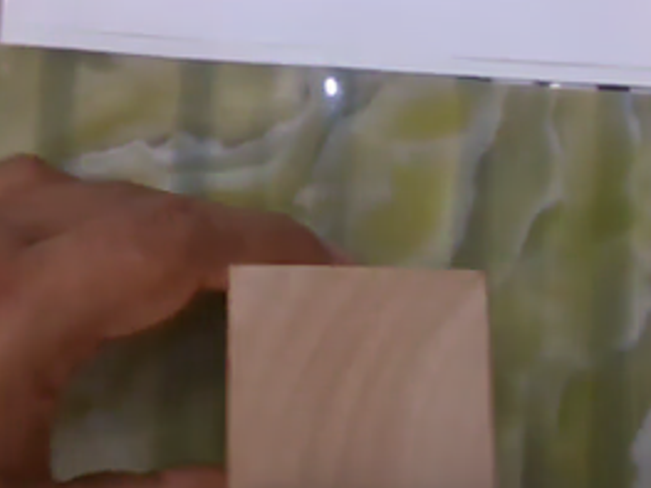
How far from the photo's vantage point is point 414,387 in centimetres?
19.2

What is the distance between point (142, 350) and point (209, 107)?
0.232 ft

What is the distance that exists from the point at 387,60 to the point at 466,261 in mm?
61

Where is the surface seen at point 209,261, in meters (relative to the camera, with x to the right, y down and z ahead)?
(-0.023, 0.003, 0.220)

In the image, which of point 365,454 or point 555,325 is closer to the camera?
point 365,454

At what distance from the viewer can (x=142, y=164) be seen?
31.3cm

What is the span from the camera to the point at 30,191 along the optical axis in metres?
0.230

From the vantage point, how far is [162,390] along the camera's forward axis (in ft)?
1.012

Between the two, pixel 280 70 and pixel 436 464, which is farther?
pixel 280 70

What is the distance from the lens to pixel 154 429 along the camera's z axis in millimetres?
307

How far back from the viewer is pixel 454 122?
0.319m

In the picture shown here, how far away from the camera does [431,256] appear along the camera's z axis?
31.5cm

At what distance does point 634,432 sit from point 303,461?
0.155 metres

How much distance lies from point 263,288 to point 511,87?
0.501 feet

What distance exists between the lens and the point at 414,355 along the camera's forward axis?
0.193 m

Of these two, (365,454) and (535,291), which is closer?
(365,454)

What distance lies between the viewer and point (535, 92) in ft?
1.053

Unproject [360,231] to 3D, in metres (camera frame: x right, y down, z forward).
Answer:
(0.010, -0.004, 0.315)

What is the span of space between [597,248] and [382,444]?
0.148 m

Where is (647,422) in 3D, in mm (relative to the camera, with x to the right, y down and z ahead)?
(89, 49, 314)

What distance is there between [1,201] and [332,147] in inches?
4.56
